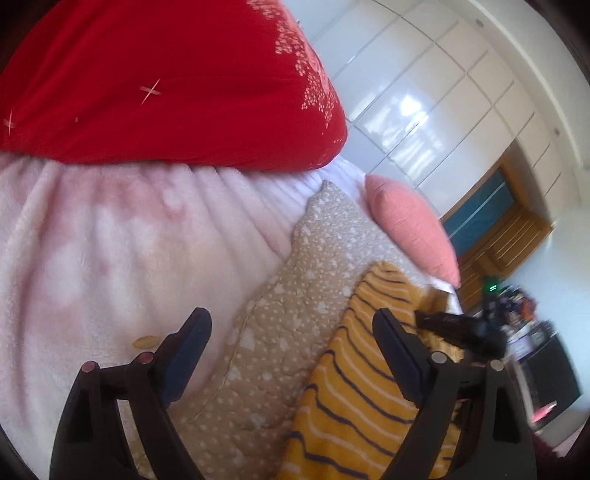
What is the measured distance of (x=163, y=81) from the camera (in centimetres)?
11.4

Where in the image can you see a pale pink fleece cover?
(92, 251)

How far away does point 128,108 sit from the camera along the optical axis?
0.115 meters

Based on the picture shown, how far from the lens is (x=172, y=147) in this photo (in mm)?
182

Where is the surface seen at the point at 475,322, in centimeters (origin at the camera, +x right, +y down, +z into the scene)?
(24.0, 9.8, 21.2)

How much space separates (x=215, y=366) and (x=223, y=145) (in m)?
0.208

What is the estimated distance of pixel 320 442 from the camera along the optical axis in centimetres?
11.0

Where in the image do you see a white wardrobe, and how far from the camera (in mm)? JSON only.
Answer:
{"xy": [442, 92], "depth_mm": 1400}

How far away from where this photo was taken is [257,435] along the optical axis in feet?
0.329

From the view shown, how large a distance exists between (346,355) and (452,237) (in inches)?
141.66

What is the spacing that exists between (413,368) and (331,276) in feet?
0.715

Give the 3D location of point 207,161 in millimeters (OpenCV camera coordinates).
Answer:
(-97, -99, 235)

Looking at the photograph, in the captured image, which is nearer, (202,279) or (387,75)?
(202,279)

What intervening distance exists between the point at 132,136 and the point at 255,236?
0.526 ft

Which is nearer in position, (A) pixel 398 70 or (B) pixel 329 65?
(A) pixel 398 70

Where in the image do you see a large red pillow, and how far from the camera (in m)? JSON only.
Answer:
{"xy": [166, 81], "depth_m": 0.115}

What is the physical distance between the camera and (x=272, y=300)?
0.626ft

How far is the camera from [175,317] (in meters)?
0.130

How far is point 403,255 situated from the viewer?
60.3cm

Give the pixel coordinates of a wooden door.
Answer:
[501, 229]
